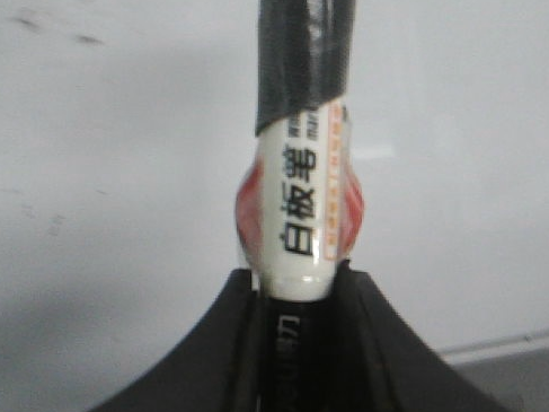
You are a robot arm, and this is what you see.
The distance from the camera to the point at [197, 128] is 22.6 cm.
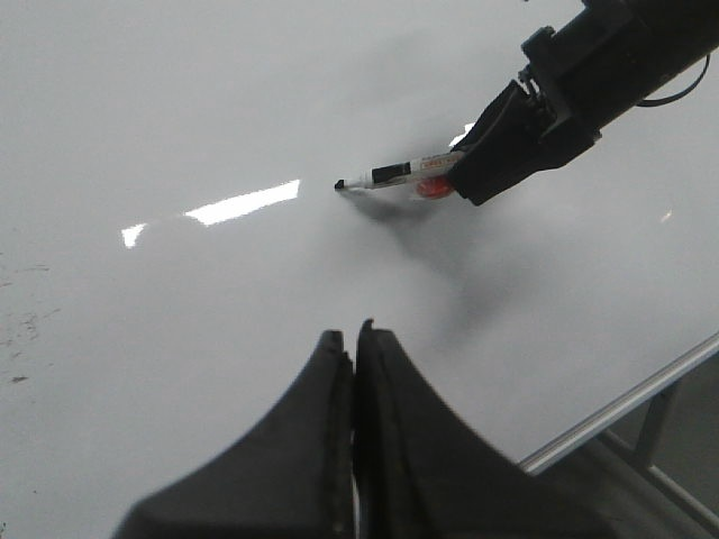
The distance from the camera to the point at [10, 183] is 32.0 cm.
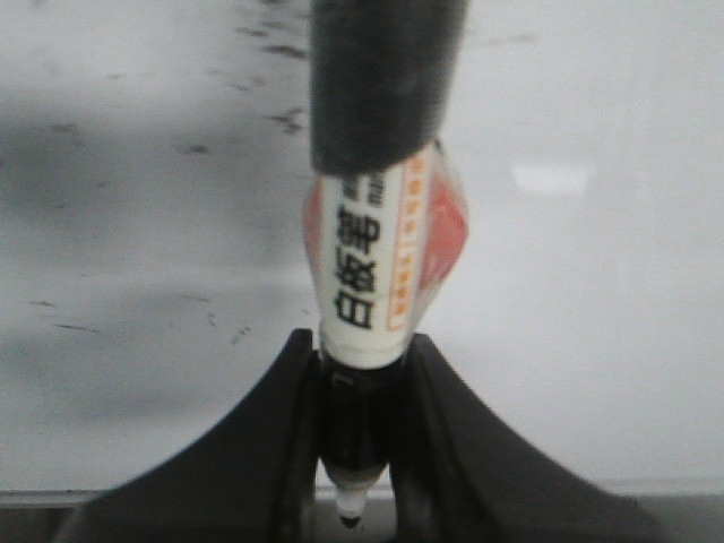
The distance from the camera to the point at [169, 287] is 16.8 cm.
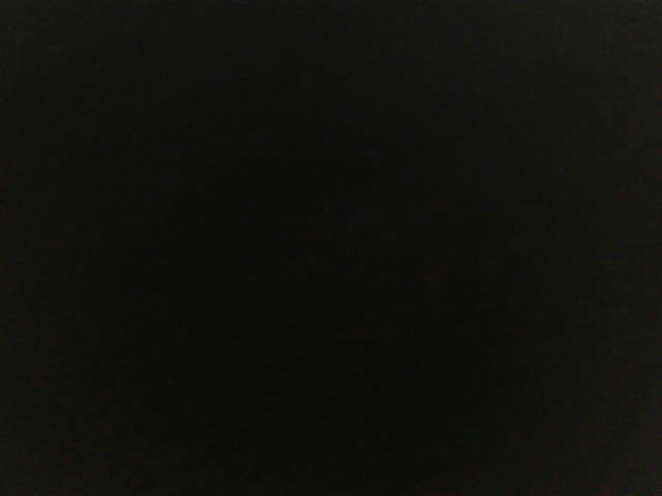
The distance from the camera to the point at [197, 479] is 3.6 cm.
